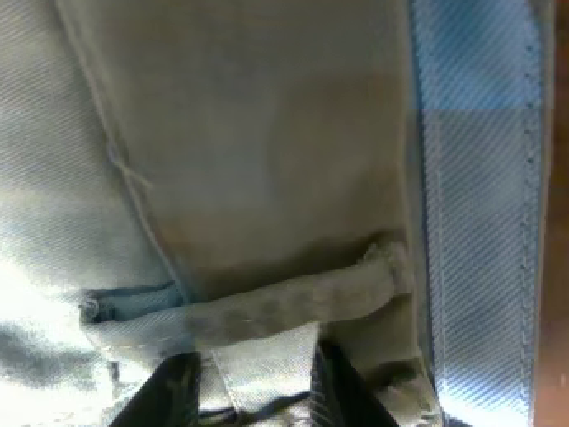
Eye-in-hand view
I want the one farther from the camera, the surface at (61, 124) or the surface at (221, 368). the surface at (221, 368)
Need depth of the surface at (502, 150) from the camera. approximately 0.079 m
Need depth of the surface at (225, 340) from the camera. approximately 0.100 m
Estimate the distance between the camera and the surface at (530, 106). approximately 0.076 m
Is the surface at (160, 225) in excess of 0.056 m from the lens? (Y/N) Y
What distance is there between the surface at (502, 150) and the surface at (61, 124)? approximately 0.068 m
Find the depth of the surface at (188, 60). approximately 0.078 m
